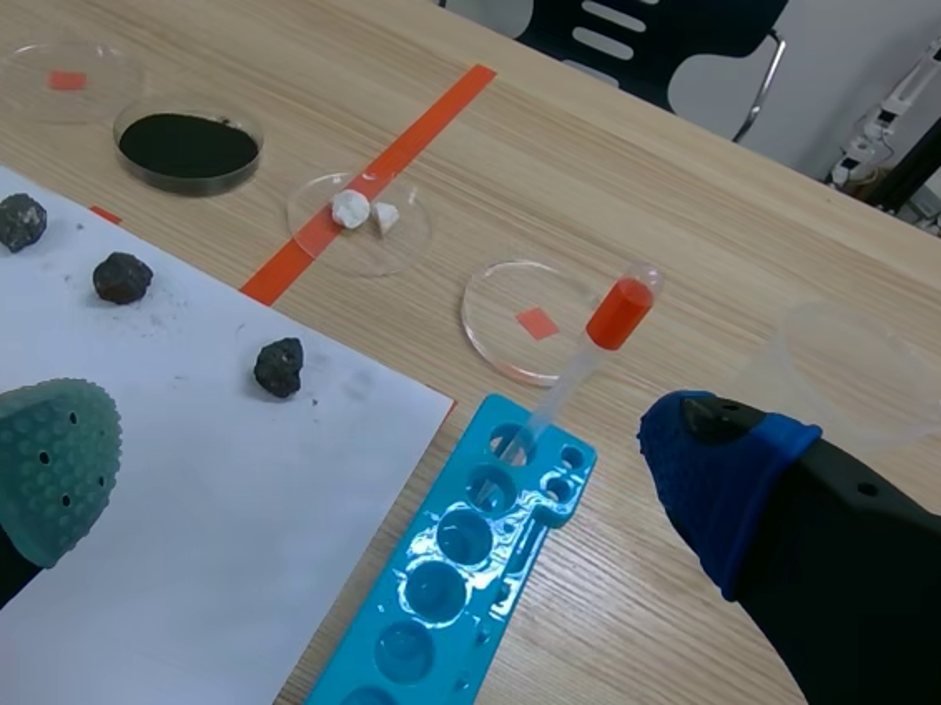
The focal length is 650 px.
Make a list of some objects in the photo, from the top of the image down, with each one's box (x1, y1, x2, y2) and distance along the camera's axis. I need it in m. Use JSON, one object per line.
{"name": "petri dish with black powder", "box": [113, 95, 264, 196], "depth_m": 0.406}
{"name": "clear petri dish", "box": [286, 173, 432, 276], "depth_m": 0.390}
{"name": "white chalk piece", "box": [331, 190, 371, 229], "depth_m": 0.390}
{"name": "white chalk piece", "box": [372, 203, 401, 238], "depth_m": 0.394}
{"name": "dark rock", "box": [93, 253, 153, 304], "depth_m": 0.323}
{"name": "clear petri dish", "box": [461, 259, 604, 386], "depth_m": 0.385}
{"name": "plastic dropper pipette", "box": [497, 264, 663, 464], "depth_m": 0.179}
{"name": "dark rock", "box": [254, 338, 304, 399], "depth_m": 0.313}

